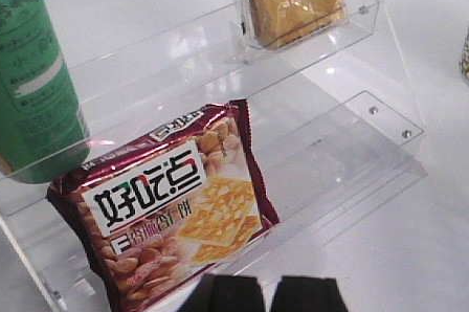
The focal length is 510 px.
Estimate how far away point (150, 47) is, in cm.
62.2
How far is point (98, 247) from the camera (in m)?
0.333
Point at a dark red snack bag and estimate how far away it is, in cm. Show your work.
Position in the image: (168, 204)
Endpoints: (86, 252), (255, 160)
Apparent span = sqrt((255 - 86)^2 + (252 - 160)^2) = 192 px
Actual span ≈ 13.6 cm
Distance = focal length * actual span / apparent span = 510 * 13.6 / 192 = 36.1 cm
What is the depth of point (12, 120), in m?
0.303
